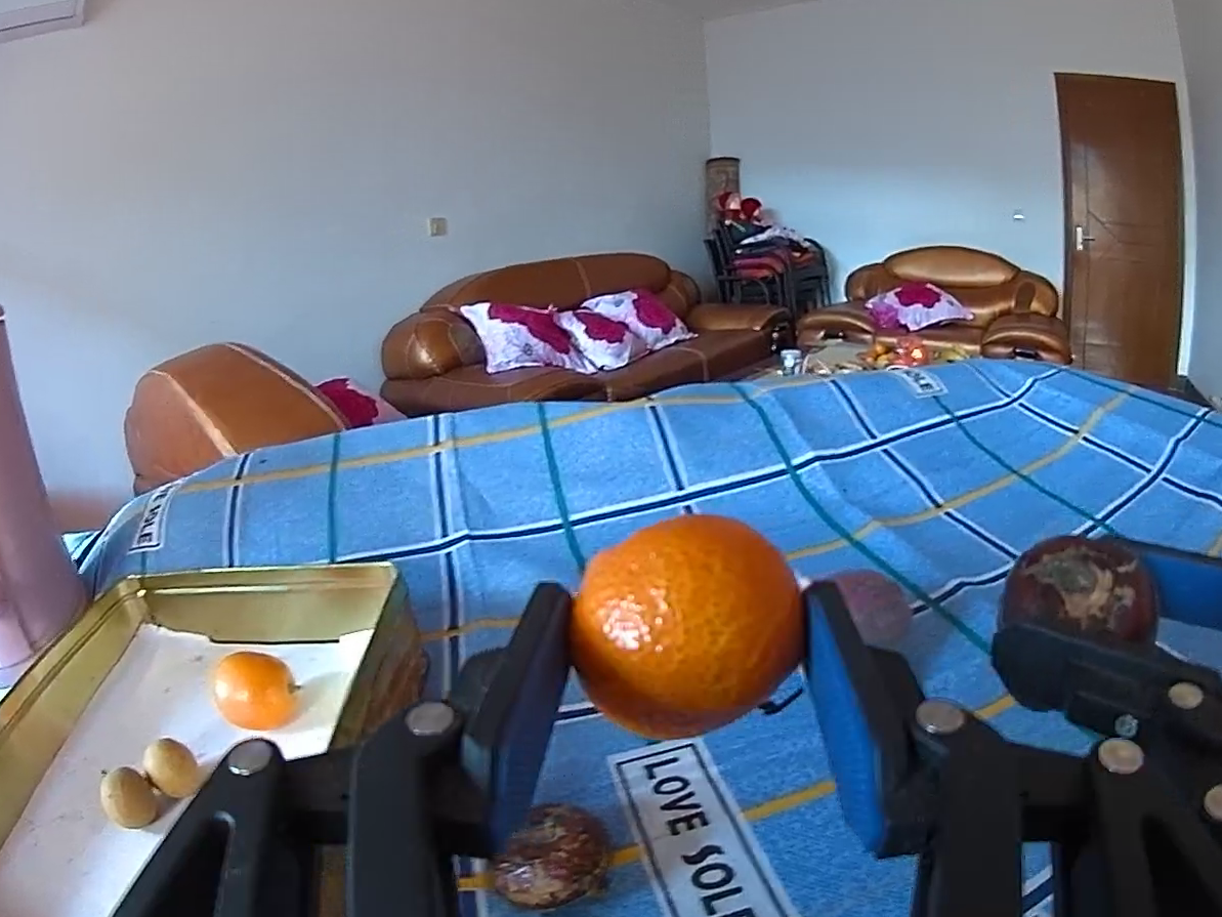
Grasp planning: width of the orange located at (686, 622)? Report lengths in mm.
43 mm.
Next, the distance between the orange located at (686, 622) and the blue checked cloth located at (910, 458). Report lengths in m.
0.372 m.
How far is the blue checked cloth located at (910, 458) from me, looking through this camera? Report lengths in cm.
43.4 cm.
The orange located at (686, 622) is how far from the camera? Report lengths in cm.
10.1 cm.
